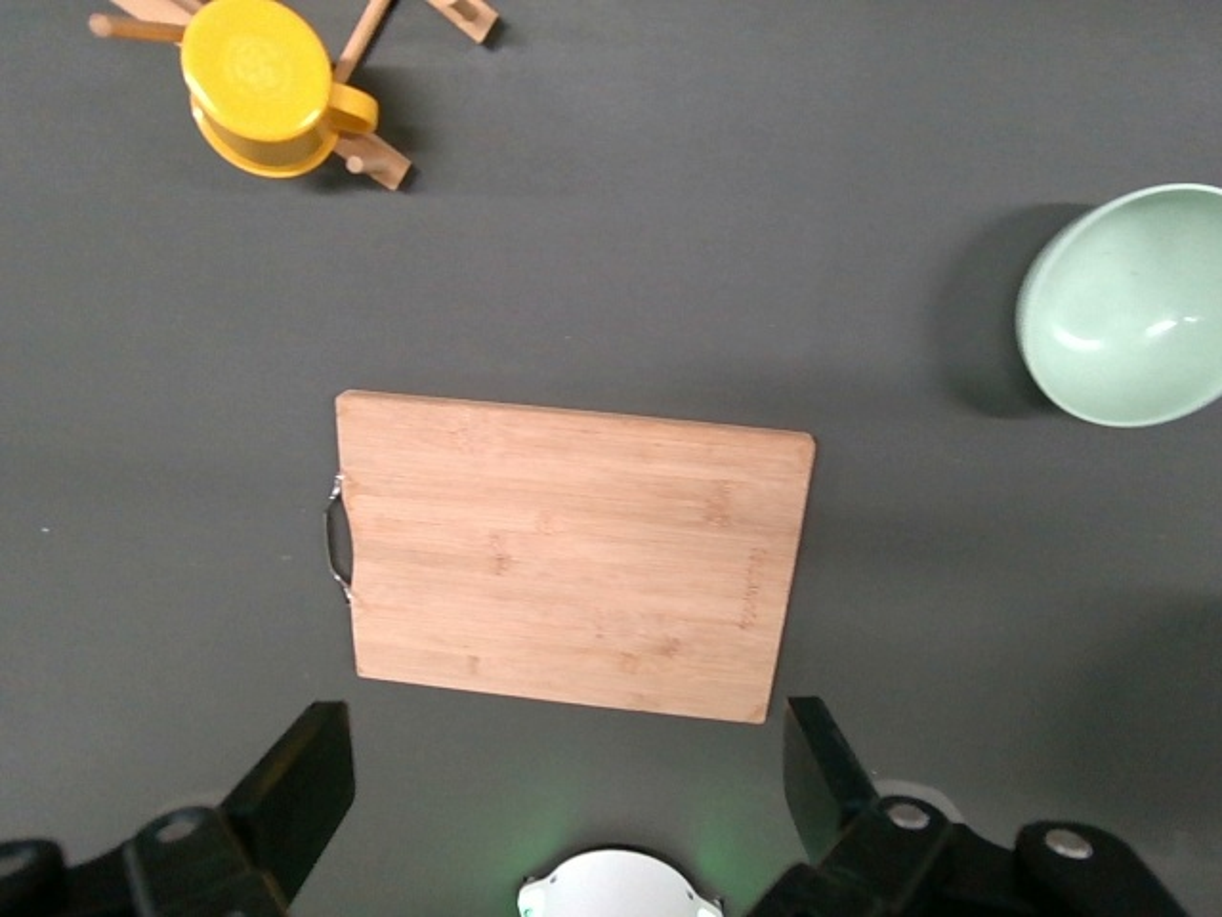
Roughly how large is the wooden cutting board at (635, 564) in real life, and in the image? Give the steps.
Physical size ≈ 32.7 cm
Endpoints: (352, 537), (793, 579)
Size in pixels = √((793 - 352)² + (579 - 537)²) = 443 px
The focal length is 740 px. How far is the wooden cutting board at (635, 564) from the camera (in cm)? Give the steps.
Depth = focal length × physical size / size in pixels = 740 × 32.7 / 443 = 54.6 cm
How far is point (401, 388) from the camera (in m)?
0.52
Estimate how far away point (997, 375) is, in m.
0.48
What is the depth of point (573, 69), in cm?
43.8
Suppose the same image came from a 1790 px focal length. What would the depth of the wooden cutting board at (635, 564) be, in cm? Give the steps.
Depth = focal length × physical size / size in pixels = 1790 × 32.7 / 443 = 132.1 cm
